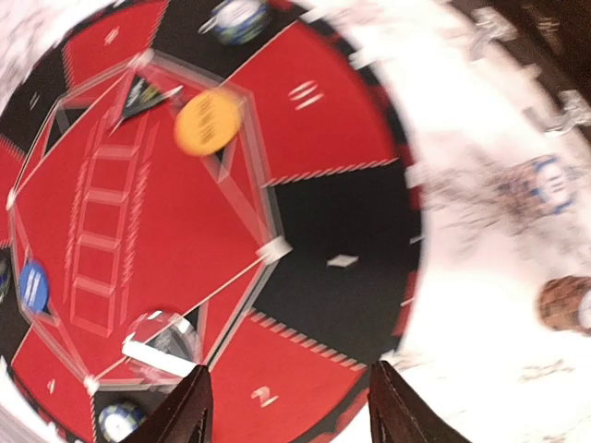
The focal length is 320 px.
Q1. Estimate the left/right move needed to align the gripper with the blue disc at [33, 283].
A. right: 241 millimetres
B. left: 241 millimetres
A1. B.

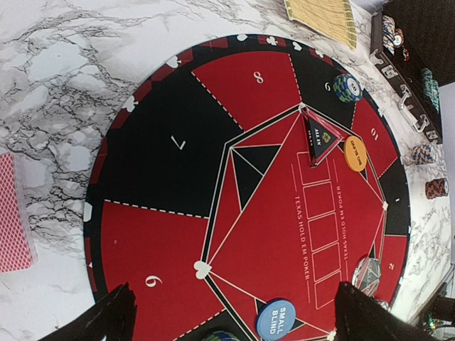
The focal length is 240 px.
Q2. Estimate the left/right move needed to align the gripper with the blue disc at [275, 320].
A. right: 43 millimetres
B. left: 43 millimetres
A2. A.

